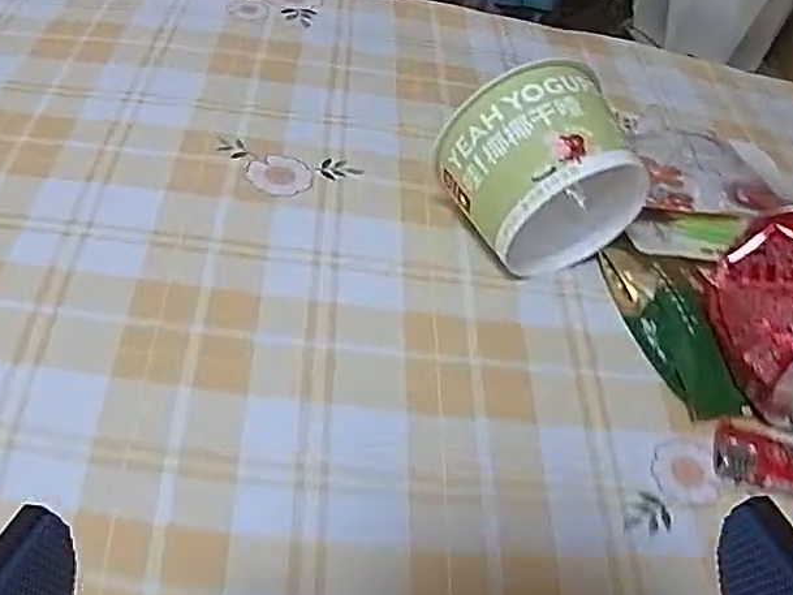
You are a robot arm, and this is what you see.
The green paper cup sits 300 mm from the camera.
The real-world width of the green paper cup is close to 72 mm.
